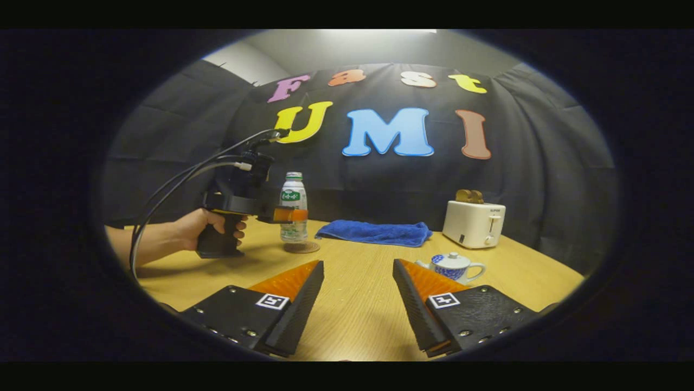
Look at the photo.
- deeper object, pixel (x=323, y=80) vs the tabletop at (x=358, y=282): Pixel (x=323, y=80).
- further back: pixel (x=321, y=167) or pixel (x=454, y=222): Pixel (x=321, y=167).
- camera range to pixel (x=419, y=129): 58.4 centimetres.
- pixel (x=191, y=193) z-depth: 77.3 centimetres.
